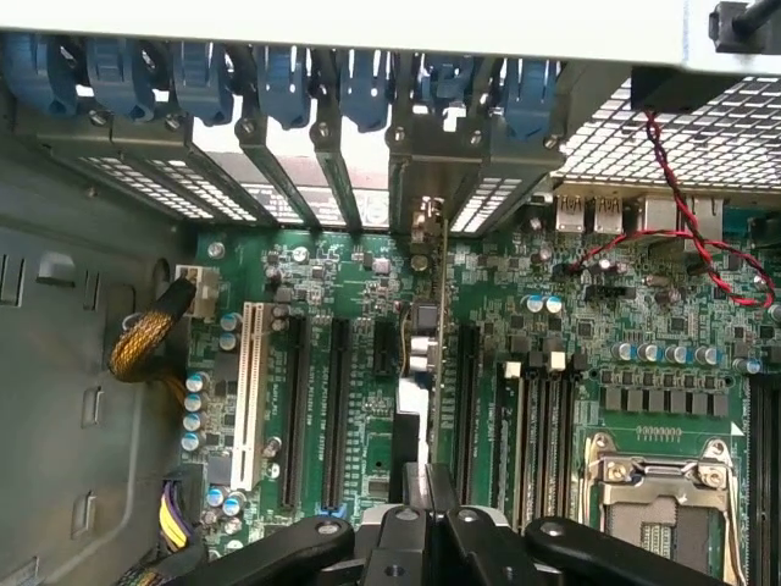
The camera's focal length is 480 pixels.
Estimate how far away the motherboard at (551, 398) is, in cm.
23.1
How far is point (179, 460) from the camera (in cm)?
23.1
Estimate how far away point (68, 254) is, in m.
0.157
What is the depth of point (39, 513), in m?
0.150
